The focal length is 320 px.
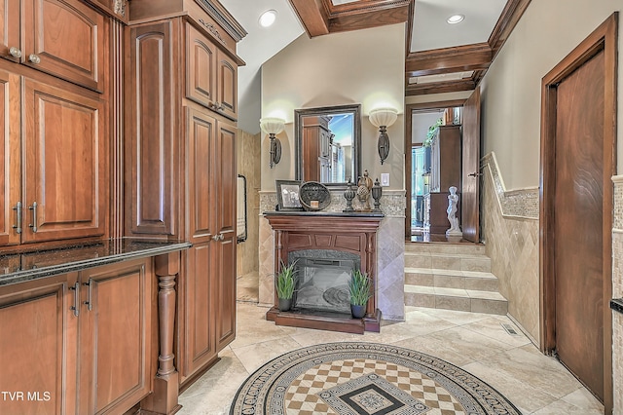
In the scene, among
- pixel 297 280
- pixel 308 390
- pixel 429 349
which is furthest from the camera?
pixel 297 280

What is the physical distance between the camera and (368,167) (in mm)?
3291

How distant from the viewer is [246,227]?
186 inches

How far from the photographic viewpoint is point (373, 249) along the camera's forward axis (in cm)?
299

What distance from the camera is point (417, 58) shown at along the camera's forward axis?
13.6 feet

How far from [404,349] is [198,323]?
1580mm

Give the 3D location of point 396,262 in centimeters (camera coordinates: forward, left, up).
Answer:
(319, -85, -55)

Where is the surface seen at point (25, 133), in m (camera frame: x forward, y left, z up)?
(1.35, 1.20, 0.31)

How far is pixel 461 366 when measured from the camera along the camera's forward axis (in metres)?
2.22

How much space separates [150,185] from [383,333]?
7.33 ft

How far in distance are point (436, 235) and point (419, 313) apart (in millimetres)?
2573

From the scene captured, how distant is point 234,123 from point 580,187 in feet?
7.82

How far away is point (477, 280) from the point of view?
3.61m

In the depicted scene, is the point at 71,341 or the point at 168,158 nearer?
the point at 71,341

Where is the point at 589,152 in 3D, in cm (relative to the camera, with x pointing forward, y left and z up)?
(199, -173, 34)

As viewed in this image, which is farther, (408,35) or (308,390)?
(408,35)

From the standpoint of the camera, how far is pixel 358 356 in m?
2.38

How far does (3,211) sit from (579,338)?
3217 mm

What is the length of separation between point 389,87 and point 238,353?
2786 mm

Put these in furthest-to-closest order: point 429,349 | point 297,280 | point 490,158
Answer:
1. point 490,158
2. point 297,280
3. point 429,349

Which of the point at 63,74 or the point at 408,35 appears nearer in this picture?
the point at 63,74

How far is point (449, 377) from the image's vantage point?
2074 mm

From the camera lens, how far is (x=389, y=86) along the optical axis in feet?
10.5
